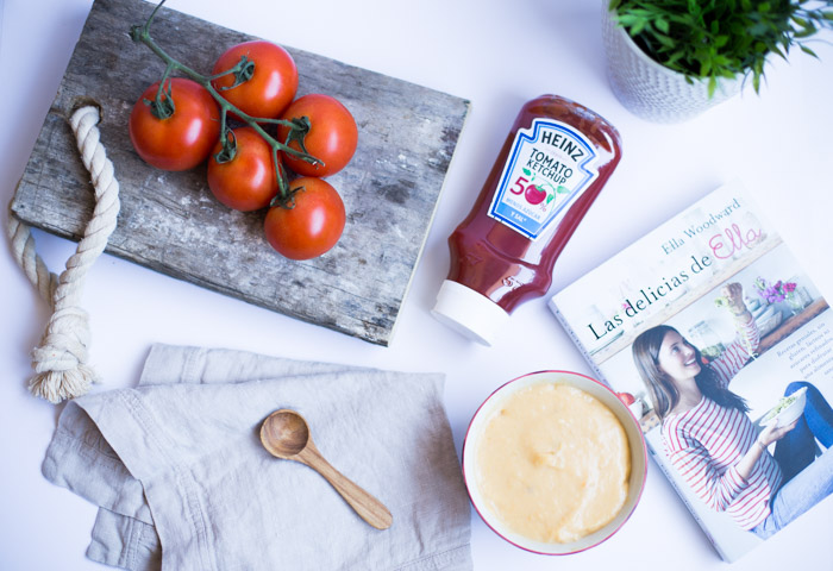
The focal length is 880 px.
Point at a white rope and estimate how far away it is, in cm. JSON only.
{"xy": [68, 287], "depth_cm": 64.4}
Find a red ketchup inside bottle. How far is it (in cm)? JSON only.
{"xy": [525, 214], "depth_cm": 64.3}
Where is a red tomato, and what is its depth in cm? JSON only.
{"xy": [177, 127], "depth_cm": 60.1}
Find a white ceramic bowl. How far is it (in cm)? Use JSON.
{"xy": [599, 395], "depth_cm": 62.7}
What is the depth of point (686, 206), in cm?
68.8
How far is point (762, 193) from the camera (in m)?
0.69
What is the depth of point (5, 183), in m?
0.69
